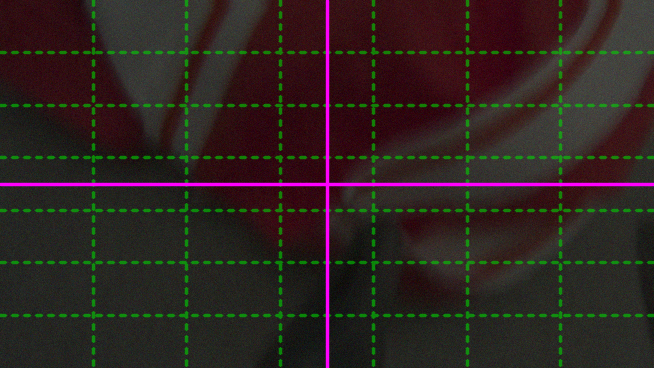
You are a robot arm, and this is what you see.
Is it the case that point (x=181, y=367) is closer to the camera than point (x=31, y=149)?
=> yes
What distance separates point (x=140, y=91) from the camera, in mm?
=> 168mm
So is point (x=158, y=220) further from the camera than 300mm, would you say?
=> no
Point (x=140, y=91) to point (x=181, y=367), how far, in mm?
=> 69mm
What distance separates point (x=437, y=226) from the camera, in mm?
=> 140mm
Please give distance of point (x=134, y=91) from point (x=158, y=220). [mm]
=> 36mm
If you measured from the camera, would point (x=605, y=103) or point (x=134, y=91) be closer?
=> point (x=605, y=103)
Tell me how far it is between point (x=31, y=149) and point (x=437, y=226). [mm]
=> 118mm
